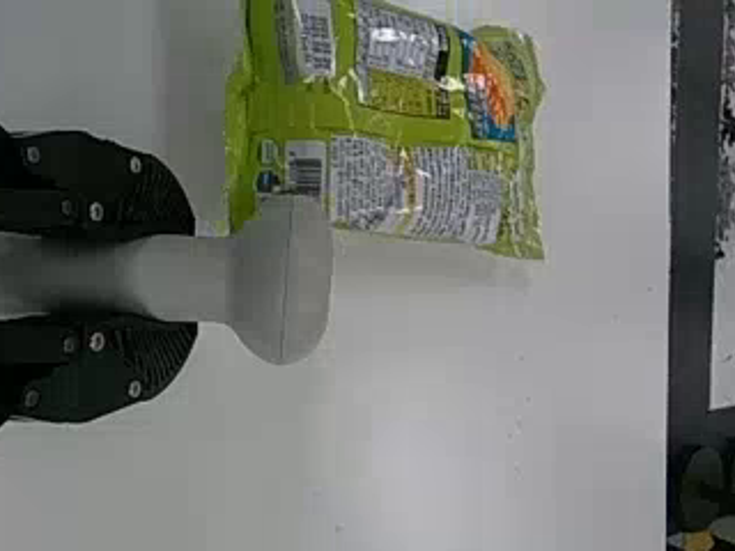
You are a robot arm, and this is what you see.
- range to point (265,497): 29.4cm
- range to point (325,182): 25.4cm
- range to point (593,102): 44.6cm
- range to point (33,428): 23.0cm
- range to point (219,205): 27.5cm
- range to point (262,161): 25.5cm
